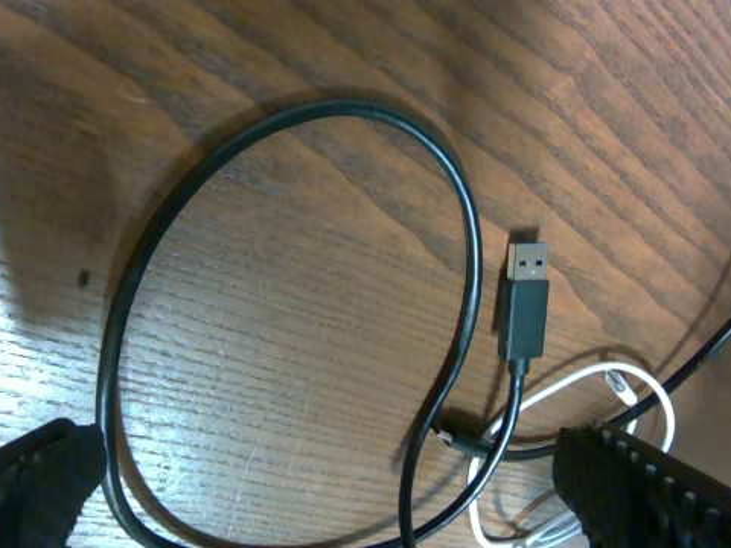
**Question:** What's the end-to-end length of the black USB plug at (526, 283)?
(A) 6 cm
(B) 5 cm
**Answer:** (B)

**Question:** For a 3.4 cm opening, is the black USB plug at (526, 283) narrow enough?
(A) No
(B) Yes
**Answer:** (B)

**Question:** What's the z-distance of the black USB plug at (526, 283) from the camera?
(A) 16 cm
(B) 29 cm
(C) 88 cm
(D) 50 cm
**Answer:** (A)

